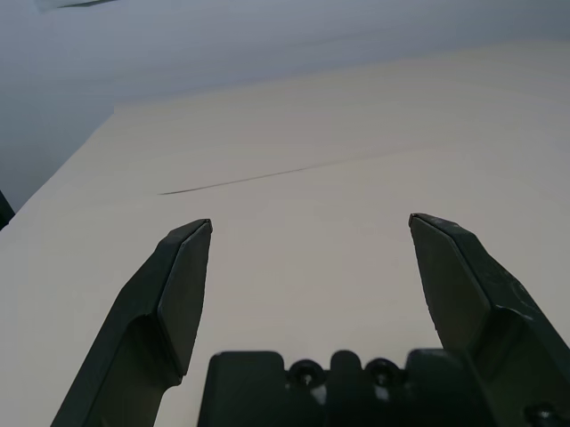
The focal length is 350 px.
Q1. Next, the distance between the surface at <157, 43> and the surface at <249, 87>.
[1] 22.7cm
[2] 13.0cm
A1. 1

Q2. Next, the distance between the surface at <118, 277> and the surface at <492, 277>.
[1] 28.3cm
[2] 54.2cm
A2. 1

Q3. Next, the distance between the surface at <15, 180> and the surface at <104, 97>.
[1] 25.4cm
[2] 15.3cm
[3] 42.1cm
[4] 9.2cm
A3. 3

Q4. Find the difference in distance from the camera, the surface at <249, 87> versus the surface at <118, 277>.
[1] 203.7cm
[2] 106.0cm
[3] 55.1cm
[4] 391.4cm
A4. 3

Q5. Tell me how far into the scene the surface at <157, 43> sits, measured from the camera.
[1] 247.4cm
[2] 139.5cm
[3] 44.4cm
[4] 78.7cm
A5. 4

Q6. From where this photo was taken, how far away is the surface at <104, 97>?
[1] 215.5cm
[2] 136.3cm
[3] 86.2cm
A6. 3

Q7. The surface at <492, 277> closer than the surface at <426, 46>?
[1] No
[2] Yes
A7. 2

